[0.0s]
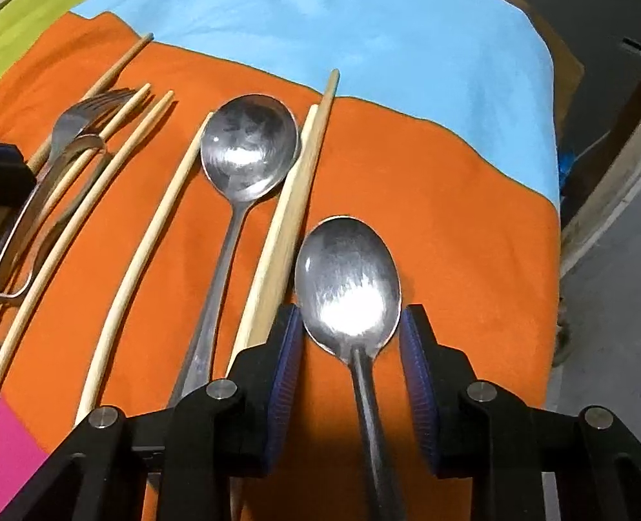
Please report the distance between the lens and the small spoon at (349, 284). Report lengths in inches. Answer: ~4.9 inches
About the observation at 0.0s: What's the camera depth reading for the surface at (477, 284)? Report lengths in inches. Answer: ~5.1 inches
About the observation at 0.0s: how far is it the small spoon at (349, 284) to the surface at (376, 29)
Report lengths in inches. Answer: ~6.6 inches
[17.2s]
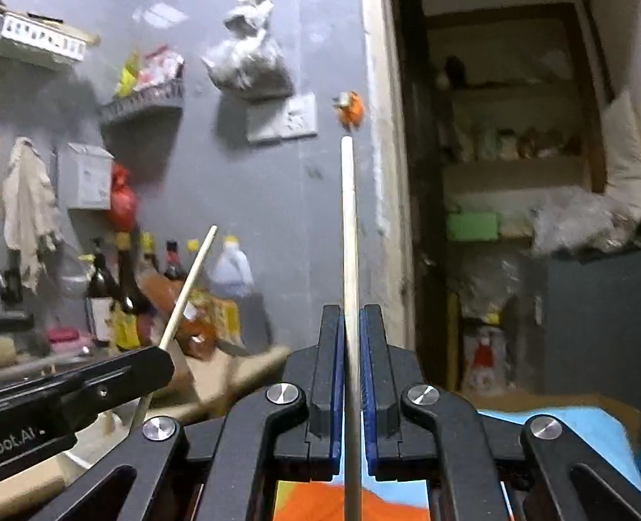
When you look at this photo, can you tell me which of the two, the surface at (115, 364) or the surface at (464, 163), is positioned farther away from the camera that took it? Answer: the surface at (464, 163)
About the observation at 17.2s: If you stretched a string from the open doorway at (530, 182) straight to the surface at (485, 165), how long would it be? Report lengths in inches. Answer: ~9.9 inches
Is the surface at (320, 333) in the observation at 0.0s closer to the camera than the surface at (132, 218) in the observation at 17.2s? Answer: yes
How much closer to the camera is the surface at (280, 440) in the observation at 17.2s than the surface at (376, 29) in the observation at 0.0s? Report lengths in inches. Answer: 5.0 inches
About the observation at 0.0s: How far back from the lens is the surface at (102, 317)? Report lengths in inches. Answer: ~4.6 inches
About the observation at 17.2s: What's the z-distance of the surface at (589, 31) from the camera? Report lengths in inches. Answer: ~53.6 inches
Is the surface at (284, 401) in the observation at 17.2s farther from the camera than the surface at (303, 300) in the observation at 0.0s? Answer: no
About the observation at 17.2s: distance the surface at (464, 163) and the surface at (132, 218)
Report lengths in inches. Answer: ~61.8 inches
